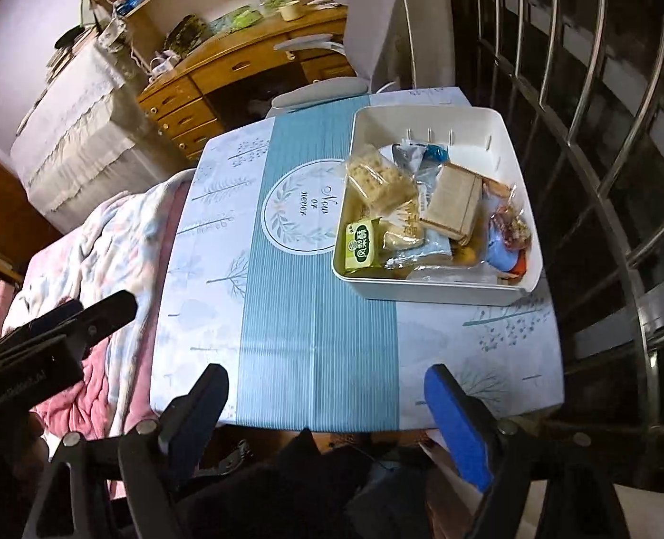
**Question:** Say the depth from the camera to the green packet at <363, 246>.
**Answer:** 33.3 cm.

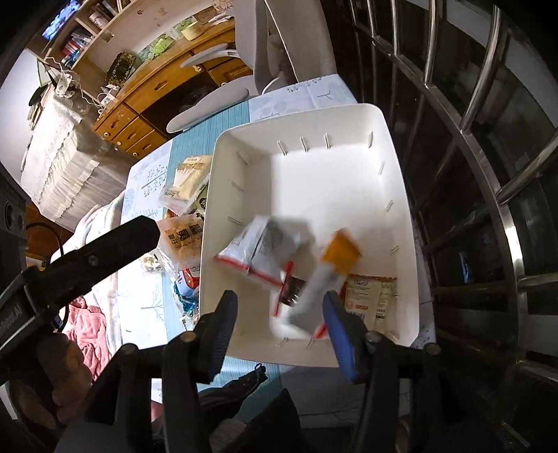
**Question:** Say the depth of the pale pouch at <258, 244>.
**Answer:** 27.4 cm.

